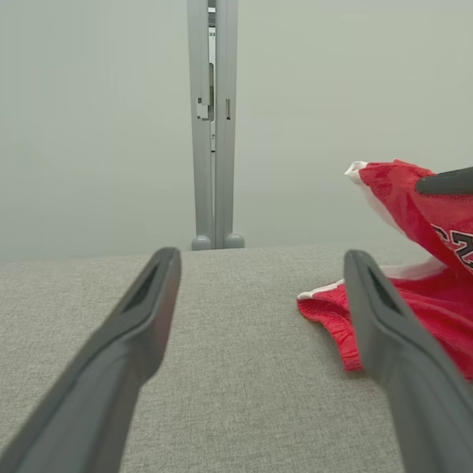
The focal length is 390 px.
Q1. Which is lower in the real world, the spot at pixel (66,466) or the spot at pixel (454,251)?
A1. spot at pixel (454,251)

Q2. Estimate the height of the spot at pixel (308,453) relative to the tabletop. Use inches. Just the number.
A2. 0.0

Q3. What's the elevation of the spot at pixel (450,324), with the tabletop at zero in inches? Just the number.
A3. 1.3

